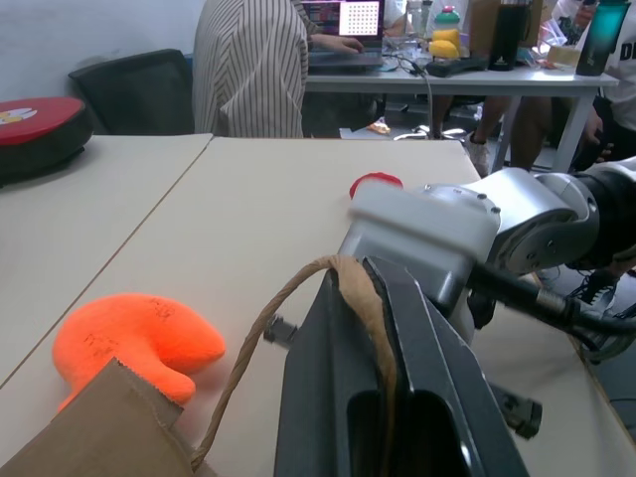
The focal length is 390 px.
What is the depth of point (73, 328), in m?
0.262
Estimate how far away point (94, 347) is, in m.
0.249
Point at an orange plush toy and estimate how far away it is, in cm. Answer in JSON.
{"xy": [153, 333], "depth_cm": 26.3}
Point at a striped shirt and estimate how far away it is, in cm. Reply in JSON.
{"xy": [250, 44], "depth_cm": 92.1}
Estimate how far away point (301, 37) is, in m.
0.958
